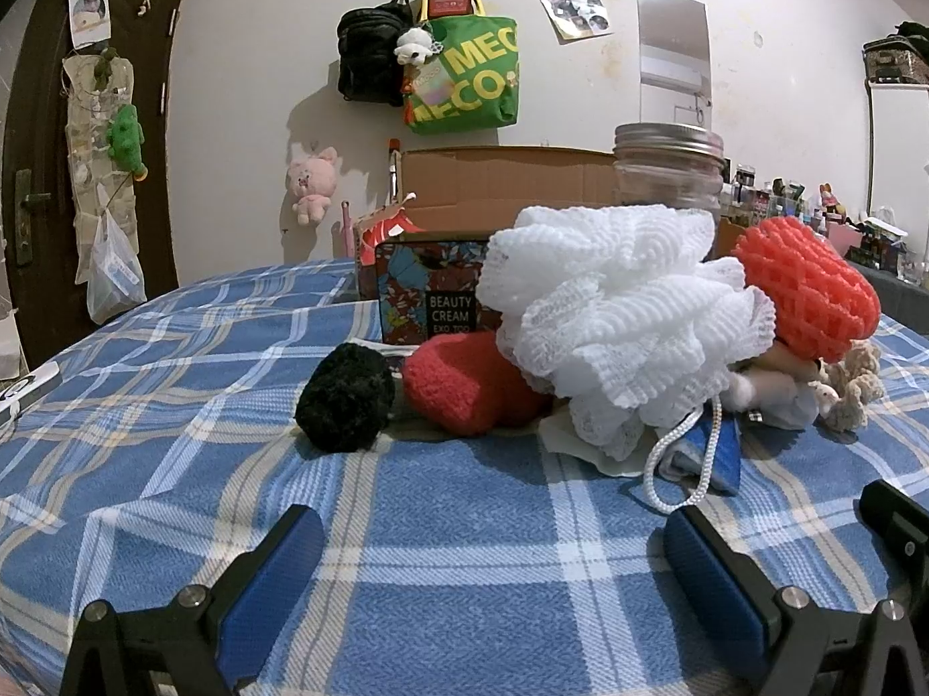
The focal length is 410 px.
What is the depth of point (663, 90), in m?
1.063
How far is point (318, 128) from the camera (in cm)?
106.7
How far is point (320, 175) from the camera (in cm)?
107.2
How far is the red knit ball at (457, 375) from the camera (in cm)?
15.2
